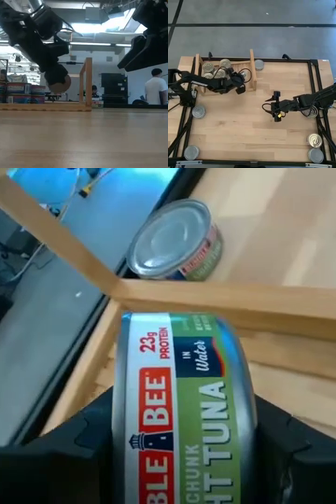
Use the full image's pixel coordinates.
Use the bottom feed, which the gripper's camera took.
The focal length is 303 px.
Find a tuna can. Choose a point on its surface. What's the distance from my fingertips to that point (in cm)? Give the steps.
Where the fingertips would meet: pixel (174, 391), depth ~ 11.0 cm
Tuna can: pixel (186, 415), depth ~ 7.0 cm
Ahead = object depth - fingertip depth = 7.0 - 11.0 = -4.0 cm
Right of the fingertips ~ -0.1 cm
Down from the fingertips ~ -0.1 cm
Total distance = sqrt(ahead**2 + right**2 + down**2) = sqrt((-4.0)**2 + (-0.1)**2 + (-0.1)**2) = 4.0 cm
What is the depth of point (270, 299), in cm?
18.4
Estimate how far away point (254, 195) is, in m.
0.269
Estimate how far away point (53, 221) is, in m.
0.225
